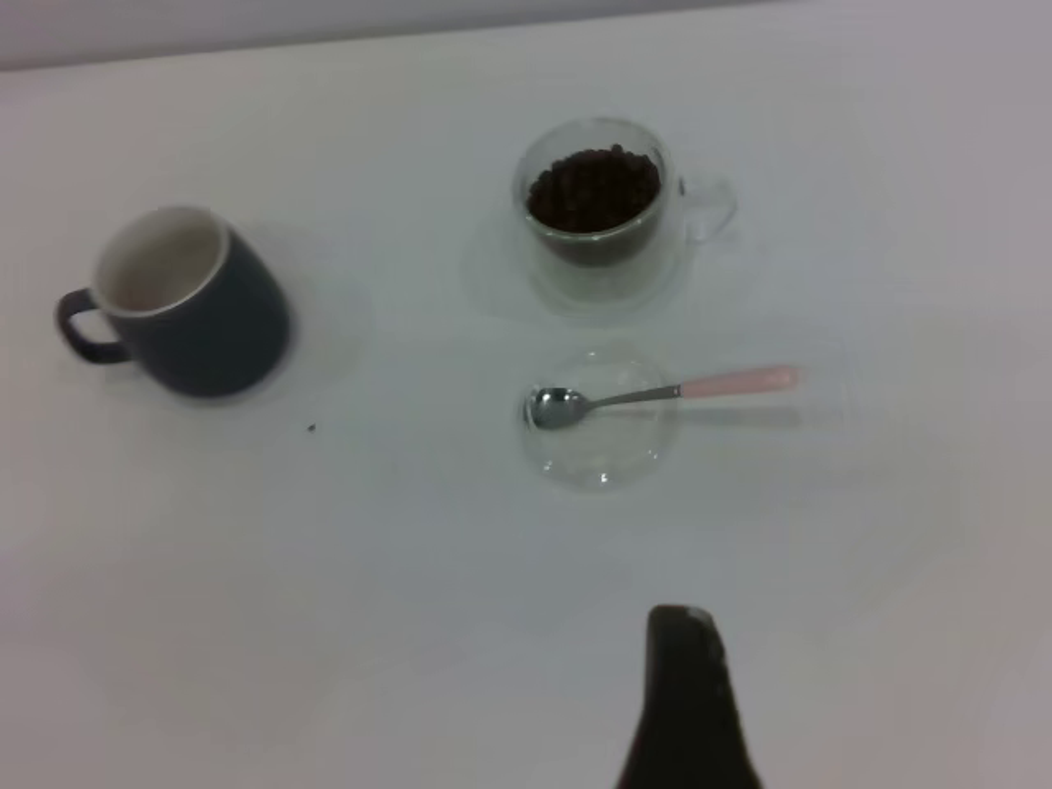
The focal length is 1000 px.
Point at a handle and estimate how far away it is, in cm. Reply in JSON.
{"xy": [768, 378], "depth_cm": 48.8}
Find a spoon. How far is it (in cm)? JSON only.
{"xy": [553, 406], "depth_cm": 55.0}
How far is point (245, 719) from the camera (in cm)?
50.2
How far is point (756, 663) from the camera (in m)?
0.467
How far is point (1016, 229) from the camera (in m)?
0.560
